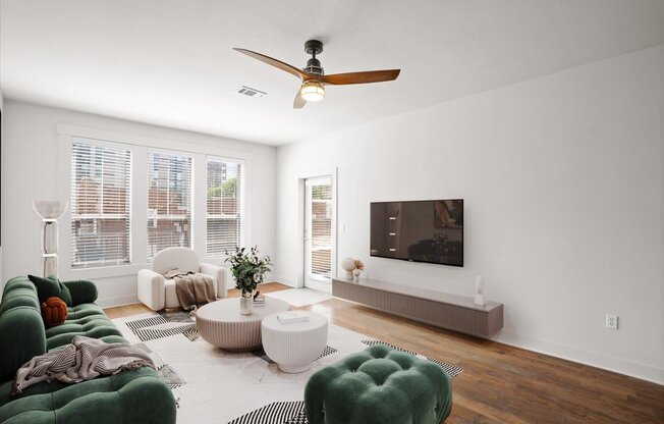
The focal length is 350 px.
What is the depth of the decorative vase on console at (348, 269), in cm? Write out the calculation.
Opposite edges: (347, 257), (350, 278)
Actual span ≈ 31.3 cm
Apparent span = √((350 − 347)² + (278 − 257)²) = 21 px
Depth = focal length × actual span / apparent span = 350 × 31.3 / 21 = 521.7 cm
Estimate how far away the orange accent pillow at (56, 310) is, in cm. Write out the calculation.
Opposite edges: (54, 296), (54, 327)
Actual span ≈ 24.0 cm
Apparent span = 327 − 296 = 31 px
Depth = focal length × actual span / apparent span = 350 × 24.0 / 31 = 271.0 cm
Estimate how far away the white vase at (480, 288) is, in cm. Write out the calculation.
Opposite edges: (479, 275), (479, 305)
Actual span ≈ 32.6 cm
Apparent span = 305 − 275 = 30 px
Depth = focal length × actual span / apparent span = 350 × 32.6 / 30 = 380.3 cm
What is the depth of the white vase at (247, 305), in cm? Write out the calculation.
Opposite edges: (246, 293), (246, 315)
Actual span ≈ 21.6 cm
Apparent span = 315 − 293 = 22 px
Depth = focal length × actual span / apparent span = 350 × 21.6 / 22 = 343.6 cm
